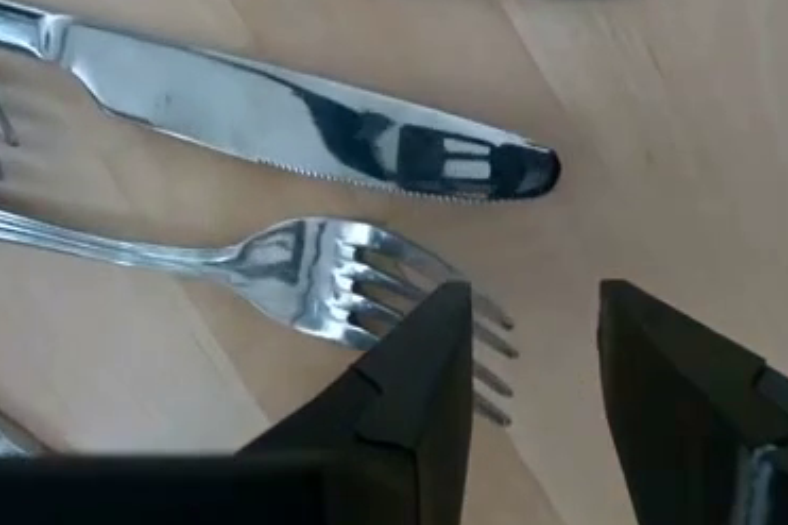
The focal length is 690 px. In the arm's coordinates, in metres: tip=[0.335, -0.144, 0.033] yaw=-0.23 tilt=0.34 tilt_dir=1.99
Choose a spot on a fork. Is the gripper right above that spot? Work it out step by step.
Fork: at (349, 283)
Where the gripper would land: (557, 273)
Error right in the image: about -0.044 m
Error up in the image: about -0.003 m
Image right, in the arm's axes = (cos(yaw), sin(yaw)) = (cos(-0.23), sin(-0.23)) = (0.974, -0.228)
Image up, in the arm's axes = (-sin(yaw), cos(yaw)) = (0.228, 0.974)
Move = error right * image right + error up * image up = -0.044 * (0.974, -0.228) + (-0.003) * (0.228, 0.974) = (-0.044, 0.007) m
Goal = tip + move = (0.335, -0.144) + (-0.044, 0.007) = (0.291, -0.137) m
Distance to move = sqrt((-0.044)^2 + 0.007^2) = 0.045 m
Lined up (within 0.02 m)? 0.045 >= 0.02, so no
